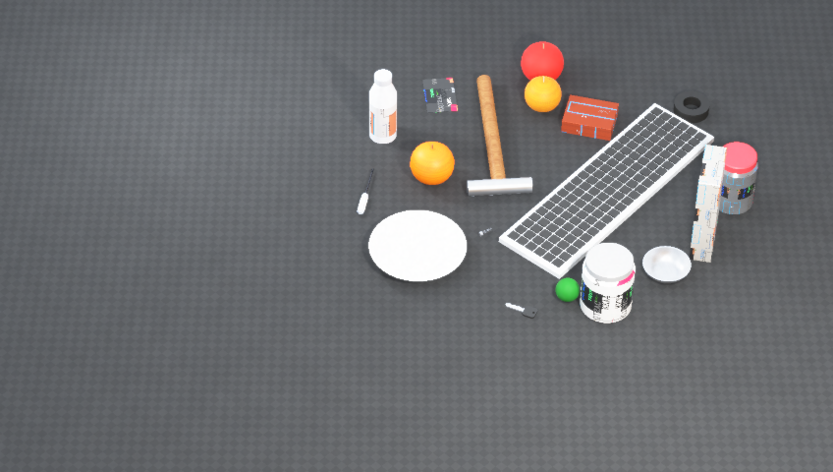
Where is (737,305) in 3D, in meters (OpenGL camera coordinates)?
(0.529, -0.114, -4.521)

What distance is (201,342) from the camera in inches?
175.27

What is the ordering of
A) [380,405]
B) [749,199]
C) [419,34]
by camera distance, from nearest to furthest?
1. [380,405]
2. [749,199]
3. [419,34]

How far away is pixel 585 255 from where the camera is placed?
4.592 metres

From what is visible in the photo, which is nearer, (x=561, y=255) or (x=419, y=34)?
(x=561, y=255)

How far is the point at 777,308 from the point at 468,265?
1.696 feet

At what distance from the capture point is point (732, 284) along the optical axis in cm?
455.3

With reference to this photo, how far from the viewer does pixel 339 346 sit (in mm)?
4449

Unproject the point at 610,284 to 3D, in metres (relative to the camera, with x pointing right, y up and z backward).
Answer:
(0.313, -0.078, -4.420)

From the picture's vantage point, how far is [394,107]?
4726 millimetres

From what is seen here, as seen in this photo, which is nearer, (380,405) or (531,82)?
(380,405)

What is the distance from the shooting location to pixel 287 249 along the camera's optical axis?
4.598 metres

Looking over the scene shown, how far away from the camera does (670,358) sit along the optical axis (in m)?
4.439

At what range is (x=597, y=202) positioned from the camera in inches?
183.40

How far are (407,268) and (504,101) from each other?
0.444 metres

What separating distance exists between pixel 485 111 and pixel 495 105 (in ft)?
0.165

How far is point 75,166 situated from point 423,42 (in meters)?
0.683
